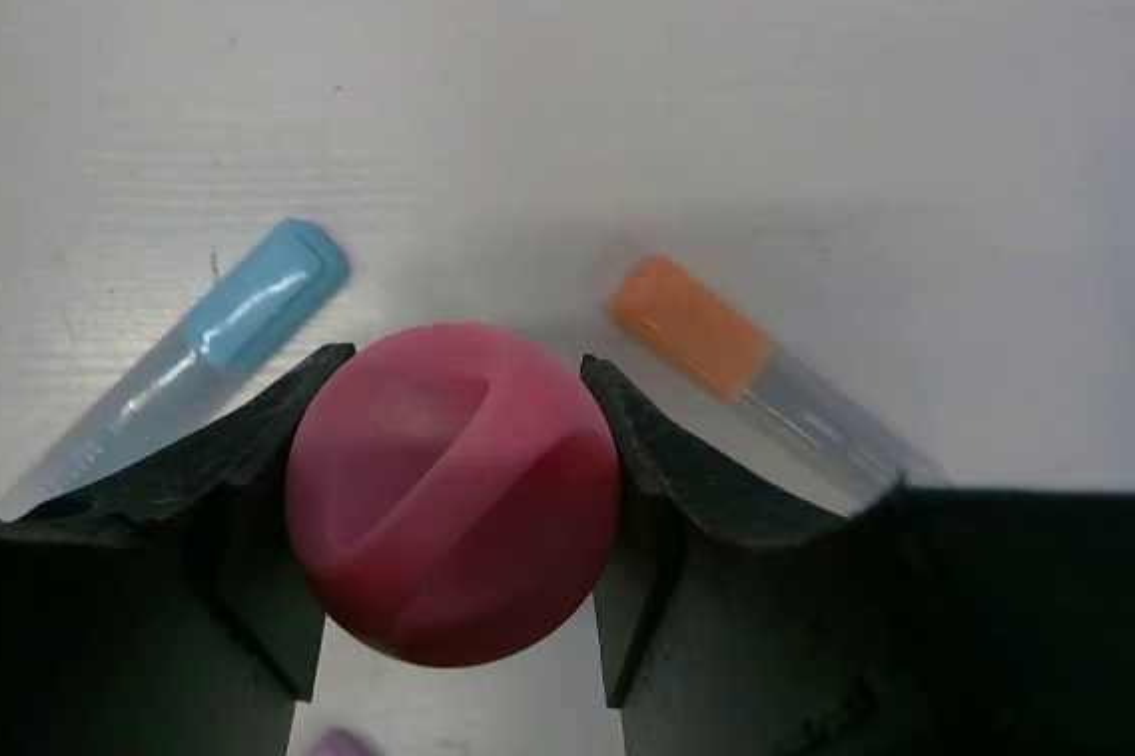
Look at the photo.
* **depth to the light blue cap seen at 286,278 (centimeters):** 21.2
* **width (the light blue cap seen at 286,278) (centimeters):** 2.3
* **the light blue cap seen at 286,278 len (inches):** 1.8
